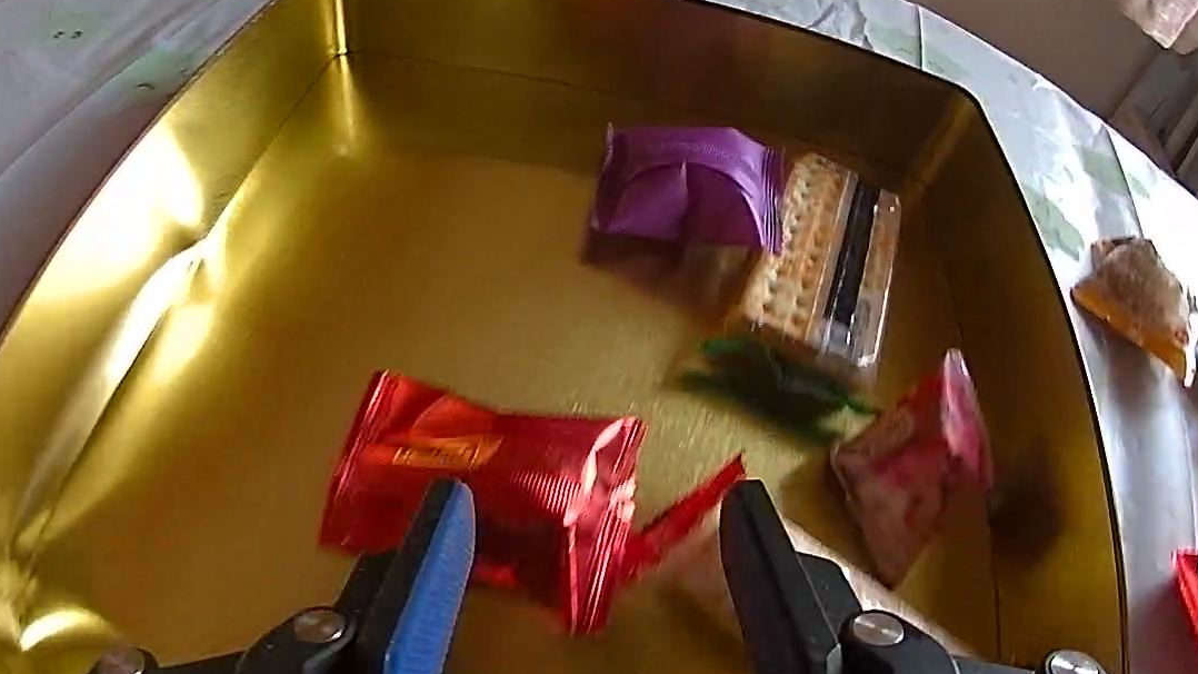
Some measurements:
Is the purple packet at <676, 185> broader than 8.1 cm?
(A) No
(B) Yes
A
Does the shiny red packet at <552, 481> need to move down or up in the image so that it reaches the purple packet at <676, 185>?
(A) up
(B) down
A
